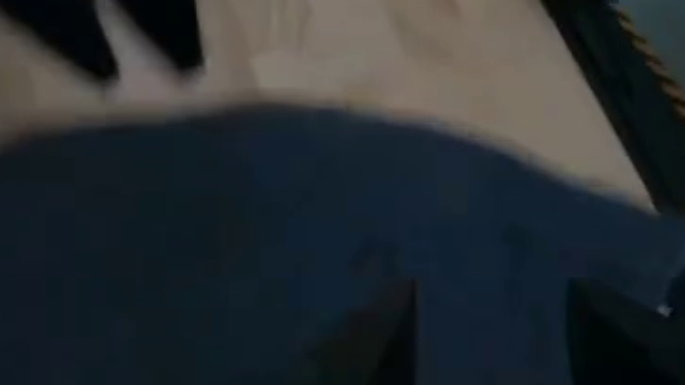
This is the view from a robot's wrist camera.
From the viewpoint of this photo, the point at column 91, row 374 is 0.278 metres away.
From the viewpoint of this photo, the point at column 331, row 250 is 0.288 metres away.
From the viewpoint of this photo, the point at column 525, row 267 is 0.263 metres away.
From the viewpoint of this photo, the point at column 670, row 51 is 1.338 metres away.
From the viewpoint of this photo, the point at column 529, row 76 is 0.376 metres away.
